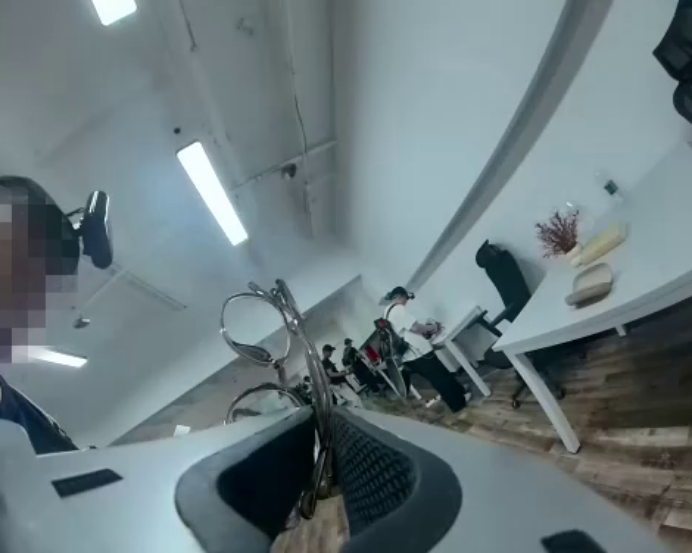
How much distance separates the camera from the spot at pixel (465, 194)? Roughly is fine.
=> 154 cm
How much distance separates the camera from the spot at pixel (223, 231)? Roughly is fine.
=> 199 cm
How much distance separates the camera from the spot at pixel (485, 236)? Roughly is fine.
=> 172 cm
